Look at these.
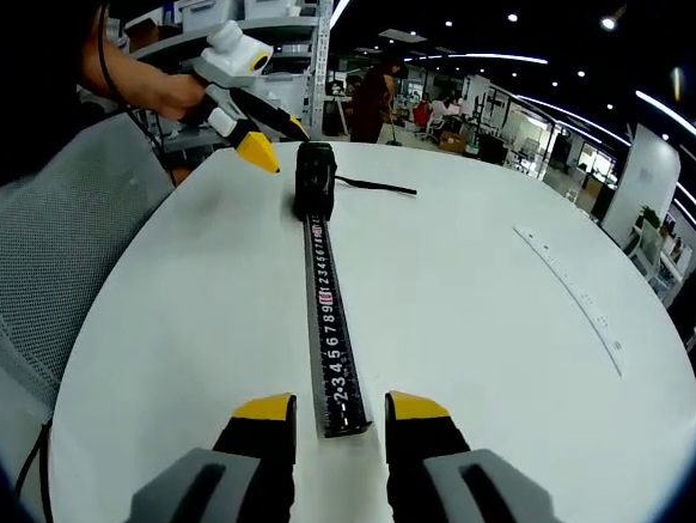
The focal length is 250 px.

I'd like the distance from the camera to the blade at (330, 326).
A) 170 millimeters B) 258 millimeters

A) 170 millimeters

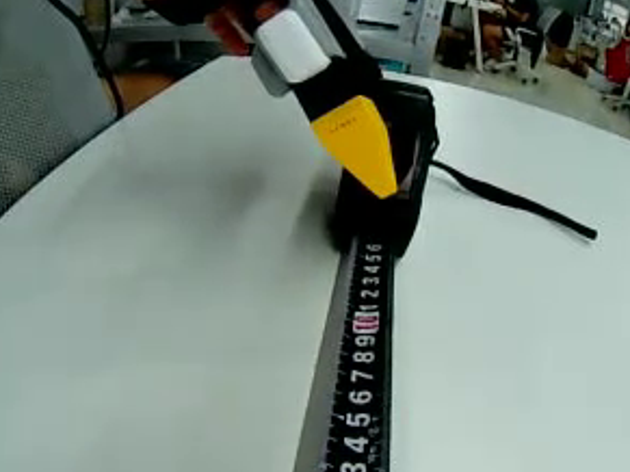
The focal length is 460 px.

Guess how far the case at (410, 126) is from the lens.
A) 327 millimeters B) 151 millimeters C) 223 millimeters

C) 223 millimeters

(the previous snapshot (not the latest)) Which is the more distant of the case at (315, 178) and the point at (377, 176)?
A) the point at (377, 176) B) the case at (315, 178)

A) the point at (377, 176)

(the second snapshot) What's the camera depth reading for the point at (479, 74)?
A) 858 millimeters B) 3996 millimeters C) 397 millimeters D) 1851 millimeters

B) 3996 millimeters

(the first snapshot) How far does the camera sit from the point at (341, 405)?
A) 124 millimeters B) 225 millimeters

A) 124 millimeters

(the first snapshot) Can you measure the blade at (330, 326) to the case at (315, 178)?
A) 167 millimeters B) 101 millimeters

A) 167 millimeters

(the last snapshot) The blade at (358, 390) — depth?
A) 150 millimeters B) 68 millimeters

A) 150 millimeters

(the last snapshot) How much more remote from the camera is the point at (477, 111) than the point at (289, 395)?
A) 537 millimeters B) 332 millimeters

B) 332 millimeters

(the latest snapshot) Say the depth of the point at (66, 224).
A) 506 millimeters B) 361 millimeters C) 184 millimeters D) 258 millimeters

D) 258 millimeters

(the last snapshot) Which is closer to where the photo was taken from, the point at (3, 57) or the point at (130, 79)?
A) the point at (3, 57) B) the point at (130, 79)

A) the point at (3, 57)

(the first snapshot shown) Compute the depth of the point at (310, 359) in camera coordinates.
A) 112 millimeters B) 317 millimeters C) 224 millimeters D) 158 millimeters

D) 158 millimeters

